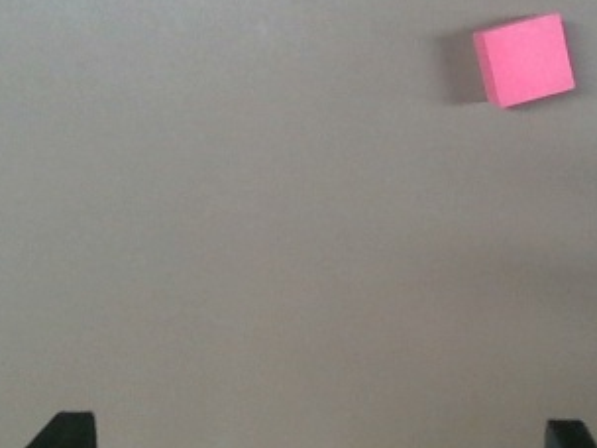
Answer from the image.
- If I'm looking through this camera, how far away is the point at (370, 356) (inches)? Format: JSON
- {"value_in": 27.3}
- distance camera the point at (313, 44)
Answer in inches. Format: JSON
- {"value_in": 24.7}
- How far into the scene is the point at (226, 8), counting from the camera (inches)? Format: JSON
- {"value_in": 24.7}
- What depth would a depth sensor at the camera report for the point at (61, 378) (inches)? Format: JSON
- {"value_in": 28.6}
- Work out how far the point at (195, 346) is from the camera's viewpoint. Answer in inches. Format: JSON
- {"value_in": 27.8}
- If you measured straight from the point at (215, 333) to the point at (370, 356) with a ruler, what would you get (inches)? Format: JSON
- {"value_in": 5.5}
